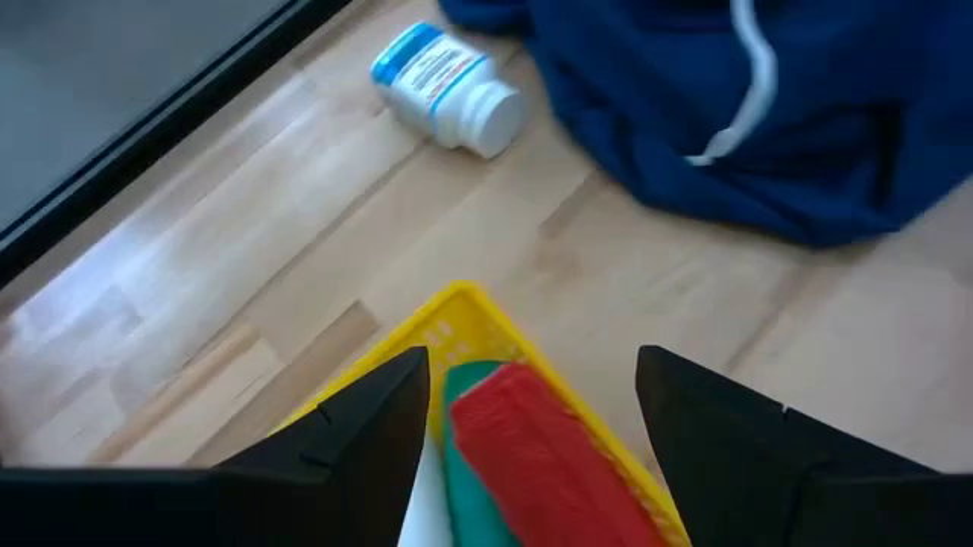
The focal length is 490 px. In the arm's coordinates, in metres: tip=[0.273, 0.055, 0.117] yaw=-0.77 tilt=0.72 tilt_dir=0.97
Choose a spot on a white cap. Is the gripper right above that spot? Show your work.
White cap: pixel (494, 108)
Going straight down, the gripper lands at: (548, 398)
Offset right in the picture: about -0.022 m
Offset up in the picture: about 0.155 m
Picture right, in the arm's axes = (cos(yaw), sin(yaw)) = (cos(-0.77), sin(-0.77)) = (0.718, -0.696)
Picture up, in the arm's axes = (-sin(yaw), cos(yaw)) = (0.696, 0.718)
Move = offset right * picture right + offset up * picture up = -0.022 * (0.718, -0.696) + 0.155 * (0.696, 0.718) = (0.092, 0.127) m
Target = tip + move = (0.273, 0.055) + (0.092, 0.127) = (0.365, 0.182) m
Distance to move = sqrt(0.092^2 + 0.127^2) = 0.157 m
Lined up (within 0.02 m)? 0.157 >= 0.02, so no
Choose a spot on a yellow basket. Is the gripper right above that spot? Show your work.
Yellow basket: pixel (458, 325)
Going straight down, the gripper lands at: (548, 398)
Offset right in the picture: about -0.039 m
Offset up in the picture: about 0.036 m
Picture right, in the arm's axes = (cos(yaw), sin(yaw)) = (cos(-0.77), sin(-0.77)) = (0.718, -0.696)
Picture up, in the arm's axes = (-sin(yaw), cos(yaw)) = (0.696, 0.718)
Move = offset right * picture right + offset up * picture up = -0.039 * (0.718, -0.696) + 0.036 * (0.696, 0.718) = (-0.003, 0.053) m
Target = tip + move = (0.273, 0.055) + (-0.003, 0.053) = (0.270, 0.108) m
Distance to move = sqrt((-0.003)^2 + 0.053^2) = 0.053 m
Lined up (within 0.02 m)? 0.053 >= 0.02, so no
